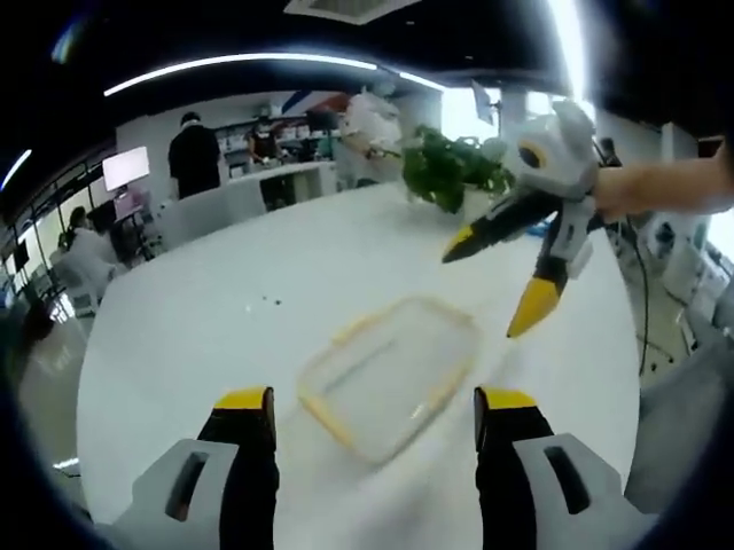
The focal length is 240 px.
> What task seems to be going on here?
Someone seems to be using hand-held grippers to handle a clear, yellow-edged object on the table.
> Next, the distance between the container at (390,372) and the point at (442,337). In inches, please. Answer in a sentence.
The real-world distance between the container at (390,372) and the point at (442,337) is approximately 3.7 inches.
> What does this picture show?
A wide-angle view from a gripper over a white table, with a clear yellow-edged object on it, a second gripper held by a hand, green leaves, and people in the room behind.
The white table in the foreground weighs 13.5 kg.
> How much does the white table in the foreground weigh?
It weighs 13.5 kg.
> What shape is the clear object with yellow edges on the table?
It is roughly rectangular with rounded or cut corners.
